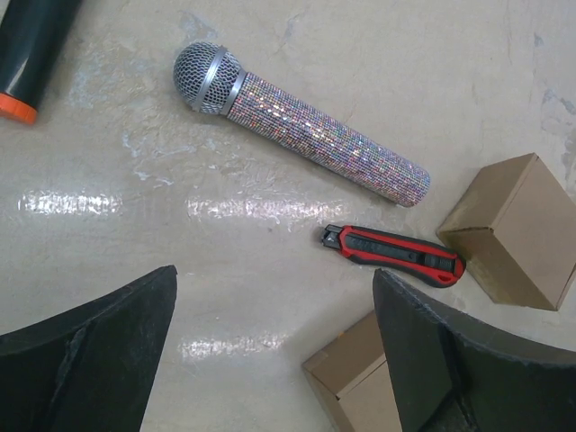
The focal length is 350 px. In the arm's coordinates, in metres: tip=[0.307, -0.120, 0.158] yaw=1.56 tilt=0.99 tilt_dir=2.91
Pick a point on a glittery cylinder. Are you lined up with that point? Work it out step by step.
Glittery cylinder: pixel (263, 108)
Spot straight below the gripper: (224, 268)
Gap right in the image ≈ 0.019 m
Gap up in the image ≈ 0.120 m
Image right, in the arm's axes = (cos(yaw), sin(yaw)) = (cos(1.56), sin(1.56)) = (0.011, 1.000)
Image up, in the arm's axes = (-sin(yaw), cos(yaw)) = (-1.000, 0.011)
Move = gap right × image right + gap up × image up = 0.019 × (0.011, 1.000) + 0.120 × (-1.000, 0.011) = (-0.120, 0.020) m
Target = tip + move = (0.307, -0.120) + (-0.120, 0.020) = (0.187, -0.100) m
Length of the move = √((-0.120)² + 0.020²) = 0.122 m
Lined up (within 0.02 m)? 0.122 ≥ 0.02, so no
